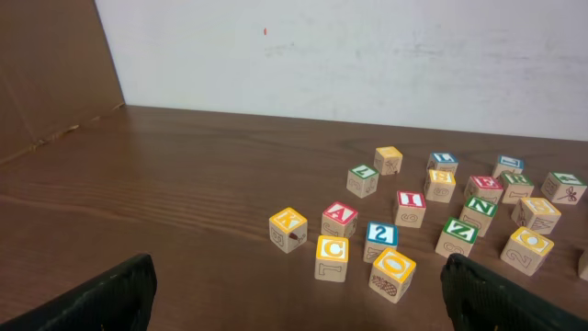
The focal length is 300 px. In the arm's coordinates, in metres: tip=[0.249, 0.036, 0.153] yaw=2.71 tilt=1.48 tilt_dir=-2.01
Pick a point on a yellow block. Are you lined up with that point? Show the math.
Yellow block: pixel (525, 237)
Going straight down, the gripper lands: below the image
Offset right in the image ~ 0.232 m
Offset up in the image ~ 0.151 m
Image right, in the arm's axes = (cos(yaw), sin(yaw)) = (cos(2.71), sin(2.71)) = (-0.908, 0.418)
Image up, in the arm's axes = (-sin(yaw), cos(yaw)) = (-0.418, -0.908)
Move = offset right * image right + offset up * image up = 0.232 * (-0.908, 0.418) + 0.151 * (-0.418, -0.908) = (-0.274, -0.040) m
Goal = tip + move = (0.249, 0.036) + (-0.274, -0.040) = (-0.025, -0.004) m
Length of the move = sqrt((-0.274)**2 + (-0.040)**2) = 0.277 m
Lined up (within 0.02 m)? 0.277 >= 0.02, so no
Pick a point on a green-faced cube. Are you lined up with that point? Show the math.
Green-faced cube: pixel (457, 237)
Going straight down, the gripper lands: below the image
Offset right in the image ~ 0.164 m
Offset up in the image ~ 0.151 m
Image right, in the arm's axes = (cos(yaw), sin(yaw)) = (cos(2.71), sin(2.71)) = (-0.908, 0.418)
Image up, in the arm's axes = (-sin(yaw), cos(yaw)) = (-0.418, -0.908)
Move = offset right * image right + offset up * image up = 0.164 * (-0.908, 0.418) + 0.151 * (-0.418, -0.908) = (-0.212, -0.069) m
Goal = tip + move = (0.249, 0.036) + (-0.212, -0.069) = (0.037, -0.033) m
Length of the move = sqrt((-0.212)**2 + (-0.069)**2) = 0.223 m
Lined up (within 0.02 m)? 0.223 >= 0.02, so no
